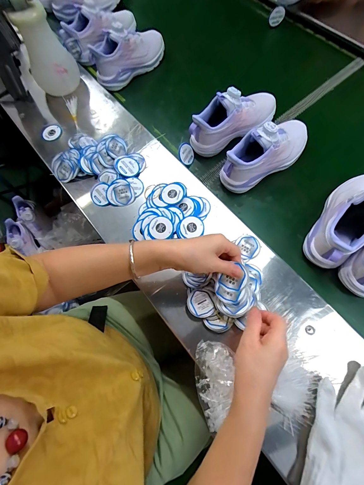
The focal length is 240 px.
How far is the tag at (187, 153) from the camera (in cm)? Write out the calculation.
Edges: (183, 142), (189, 166)
Actual size across the view ≈ 5.6 cm
Size in the image = √((189 − 183)² + (166 − 142)²) = 25 px
Depth = focal length × actual size / size in the image = 240 × 5.6 / 25 = 53.8 cm
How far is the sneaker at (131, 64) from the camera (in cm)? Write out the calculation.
Edges: (96, 77), (162, 36)
Actual size across the view ≈ 20.0 cm
Size in the image = √((162 − 96)² + (77 − 36)²) = 78 px
Depth = focal length × actual size / size in the image = 240 × 20.0 / 78 = 61.5 cm
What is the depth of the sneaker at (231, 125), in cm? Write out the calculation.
Edges: (190, 145), (272, 94)
Actual size across the view ≈ 21.2 cm
Size in the image = √((272 − 190)² + (145 − 94)²) = 97 px
Depth = focal length × actual size / size in the image = 240 × 21.2 / 97 = 52.5 cm
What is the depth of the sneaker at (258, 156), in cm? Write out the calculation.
Edges: (219, 177), (306, 127)
Actual size across the view ≈ 21.0 cm
Size in the image = √((306 − 219)² + (177 − 127)²) = 100 px
Depth = focal length × actual size / size in the image = 240 × 21.0 / 100 = 50.4 cm
